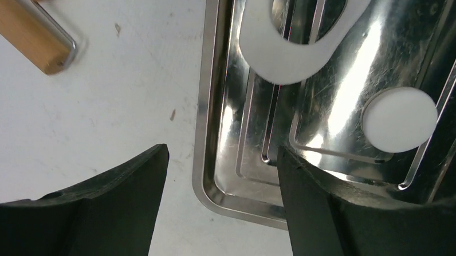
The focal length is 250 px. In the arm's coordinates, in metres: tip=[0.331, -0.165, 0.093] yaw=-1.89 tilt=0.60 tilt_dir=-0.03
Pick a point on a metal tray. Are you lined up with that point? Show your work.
Metal tray: pixel (404, 48)
Spot straight below the gripper: (243, 112)
Error right in the image ≈ 0.122 m
Error up in the image ≈ 0.058 m
Image right, in the arm's axes = (cos(yaw), sin(yaw)) = (cos(-1.89), sin(-1.89)) = (-0.314, -0.949)
Image up, in the arm's axes = (-sin(yaw), cos(yaw)) = (0.949, -0.314)
Move = error right × image right + error up × image up = 0.122 × (-0.314, -0.949) + 0.058 × (0.949, -0.314) = (0.017, -0.134) m
Goal = tip + move = (0.331, -0.165) + (0.017, -0.134) = (0.348, -0.299) m
Distance to move = √(0.017² + (-0.134)²) = 0.135 m
Lined up (within 0.02 m)? 0.135 ≥ 0.02, so no
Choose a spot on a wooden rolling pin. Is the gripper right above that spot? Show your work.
Wooden rolling pin: pixel (11, 19)
Spot straight below the gripper: (243, 112)
Error right in the image ≈ -0.202 m
Error up in the image ≈ 0.080 m
Image right, in the arm's axes = (cos(yaw), sin(yaw)) = (cos(-1.89), sin(-1.89)) = (-0.314, -0.949)
Image up, in the arm's axes = (-sin(yaw), cos(yaw)) = (0.949, -0.314)
Move = error right × image right + error up × image up = -0.202 × (-0.314, -0.949) + 0.080 × (0.949, -0.314) = (0.139, 0.167) m
Goal = tip + move = (0.331, -0.165) + (0.139, 0.167) = (0.470, 0.002) m
Distance to move = √(0.139² + 0.167²) = 0.217 m
Lined up (within 0.02 m)? 0.217 ≥ 0.02, so no
